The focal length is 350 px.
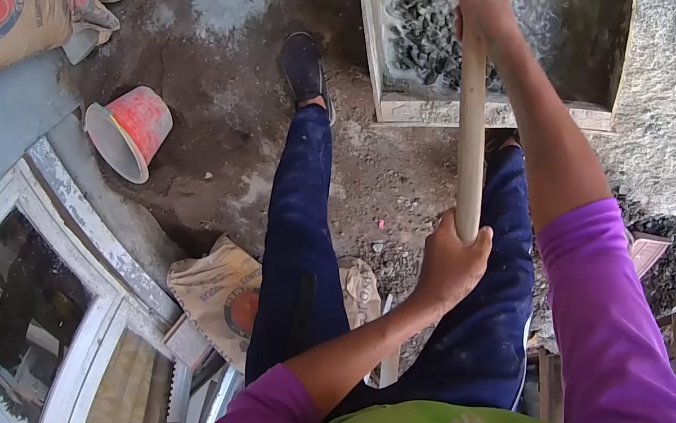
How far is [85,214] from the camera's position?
1000 mm

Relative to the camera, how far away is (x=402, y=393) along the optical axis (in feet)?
1.598

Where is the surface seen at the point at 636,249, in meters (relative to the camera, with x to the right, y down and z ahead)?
(1.135, 0.162, 0.953)

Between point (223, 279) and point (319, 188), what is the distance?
2.679 ft

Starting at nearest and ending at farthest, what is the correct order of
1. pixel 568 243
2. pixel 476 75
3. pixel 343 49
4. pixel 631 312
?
pixel 631 312 → pixel 568 243 → pixel 476 75 → pixel 343 49

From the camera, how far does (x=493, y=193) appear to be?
0.789 meters

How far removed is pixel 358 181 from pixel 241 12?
614 millimetres

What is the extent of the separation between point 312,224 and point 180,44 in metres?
0.697

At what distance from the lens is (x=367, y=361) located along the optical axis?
374 mm

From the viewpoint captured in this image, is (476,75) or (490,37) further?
(476,75)

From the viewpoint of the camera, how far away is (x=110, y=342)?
1023mm

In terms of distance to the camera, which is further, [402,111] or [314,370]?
[402,111]

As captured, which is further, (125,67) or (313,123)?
(125,67)

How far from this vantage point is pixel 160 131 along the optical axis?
3.059 ft

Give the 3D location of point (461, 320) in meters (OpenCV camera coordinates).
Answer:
(0.209, 0.191, 0.549)

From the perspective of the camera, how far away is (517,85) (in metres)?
0.329

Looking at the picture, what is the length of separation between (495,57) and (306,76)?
21.14 inches

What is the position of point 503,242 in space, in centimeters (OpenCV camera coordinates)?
(33.3, 6.6, 64.4)

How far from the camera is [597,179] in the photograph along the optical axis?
276 millimetres

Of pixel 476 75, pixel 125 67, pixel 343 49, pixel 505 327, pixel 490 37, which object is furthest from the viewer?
pixel 125 67

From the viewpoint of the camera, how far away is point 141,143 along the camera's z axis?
865 millimetres

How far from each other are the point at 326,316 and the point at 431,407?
0.947 ft

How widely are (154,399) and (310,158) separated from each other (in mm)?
1299
